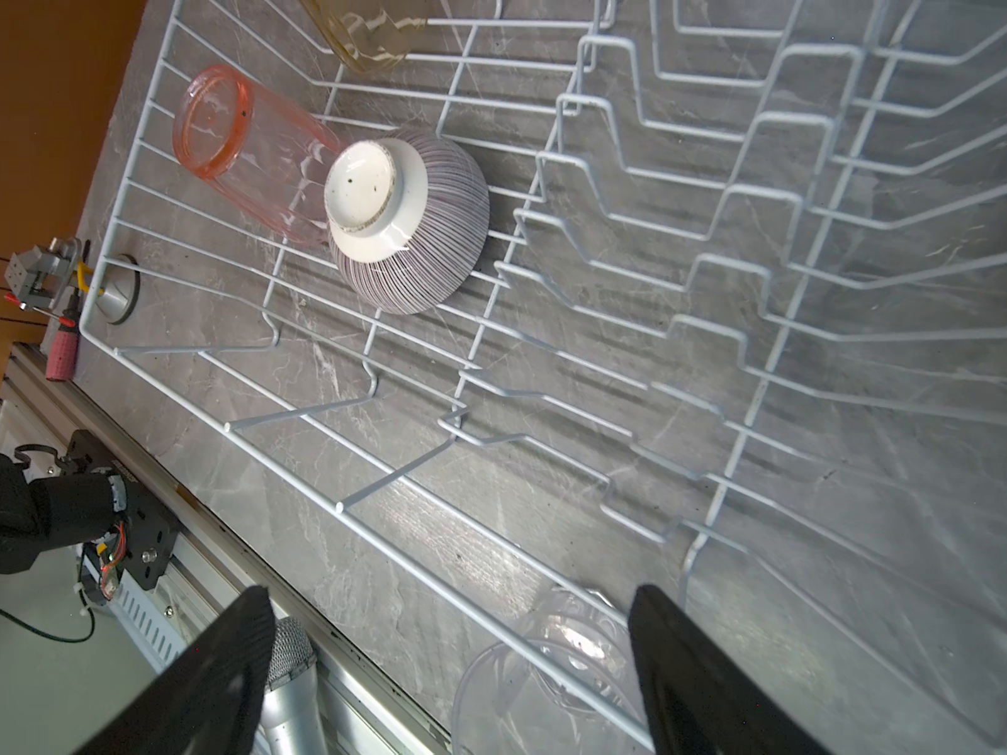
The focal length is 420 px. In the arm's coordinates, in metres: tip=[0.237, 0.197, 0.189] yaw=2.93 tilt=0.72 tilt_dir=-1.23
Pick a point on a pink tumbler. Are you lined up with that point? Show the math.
Pink tumbler: at (252, 143)
Spot straight below the gripper: (578, 489)
Gap right in the picture ≈ -0.162 m
Gap up in the picture ≈ 0.190 m
Picture right, in the arm's axes = (cos(yaw), sin(yaw)) = (cos(2.93), sin(2.93)) = (-0.978, 0.210)
Picture up, in the arm's axes = (-sin(yaw), cos(yaw)) = (-0.210, -0.978)
Move = gap right × picture right + gap up × picture up = -0.162 × (-0.978, 0.210) + 0.190 × (-0.210, -0.978) = (0.119, -0.220) m
New position = tip + move = (0.237, 0.197) + (0.119, -0.220) = (0.356, -0.023) m
Distance to move = √(0.119² + (-0.220)²) = 0.250 m
Lined up (within 0.02 m)? 0.250 ≥ 0.02, so no
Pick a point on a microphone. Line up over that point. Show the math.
Microphone: at (289, 703)
Spot straight below the gripper: (578, 489)
Gap right in the picture ≈ -0.189 m
Gap up in the picture ≈ -0.137 m
Picture right, in the arm's axes = (cos(yaw), sin(yaw)) = (cos(2.93), sin(2.93)) = (-0.978, 0.210)
Picture up, in the arm's axes = (-sin(yaw), cos(yaw)) = (-0.210, -0.978)
Move = gap right × picture right + gap up × picture up = -0.189 × (-0.978, 0.210) + (-0.137) × (-0.210, -0.978) = (0.214, 0.094) m
New position = tip + move = (0.237, 0.197) + (0.214, 0.094) = (0.451, 0.291) m
Distance to move = √(0.214² + 0.094²) = 0.234 m
Already lined up (within 0.02 m)? 0.234 ≥ 0.02, so no
